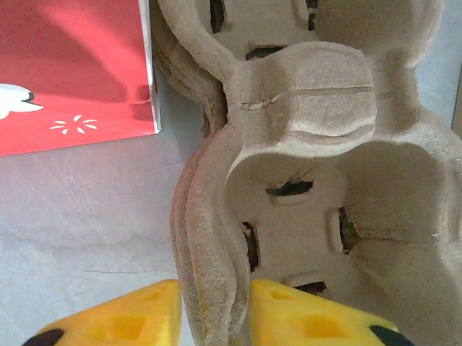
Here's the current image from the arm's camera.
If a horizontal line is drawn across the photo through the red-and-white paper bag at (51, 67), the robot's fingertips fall below it.
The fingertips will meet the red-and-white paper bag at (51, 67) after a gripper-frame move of 4 centimetres left, 6 centimetres up and 2 centimetres forward.
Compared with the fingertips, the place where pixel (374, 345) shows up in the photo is lower.
